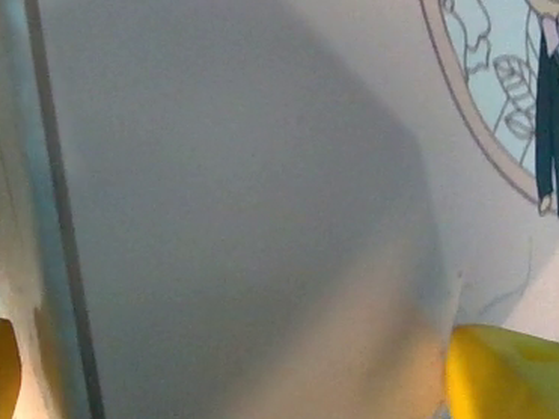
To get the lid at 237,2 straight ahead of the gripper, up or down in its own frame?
In the end effector's frame, the vertical direction toward the lid at 237,2 is up.
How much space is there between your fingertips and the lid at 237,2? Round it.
Measured from the fingertips, the lid at 237,2 is 2 inches away.
